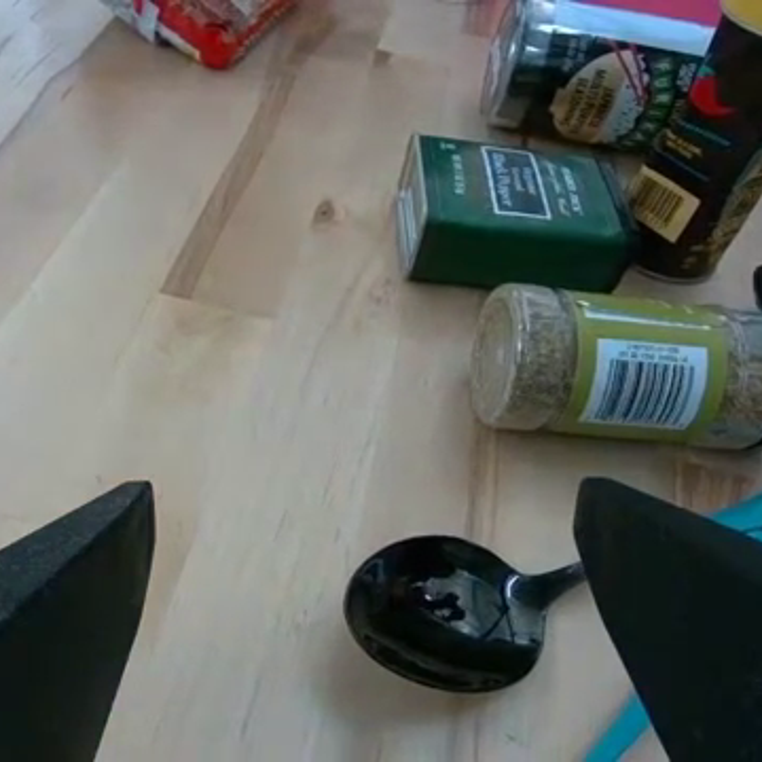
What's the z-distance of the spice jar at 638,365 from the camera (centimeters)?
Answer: About 19 centimeters.
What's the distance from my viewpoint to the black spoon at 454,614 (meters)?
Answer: About 0.16 meters.
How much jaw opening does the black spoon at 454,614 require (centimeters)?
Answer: About 4 centimeters.
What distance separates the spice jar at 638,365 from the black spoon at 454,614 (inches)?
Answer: About 4 inches.
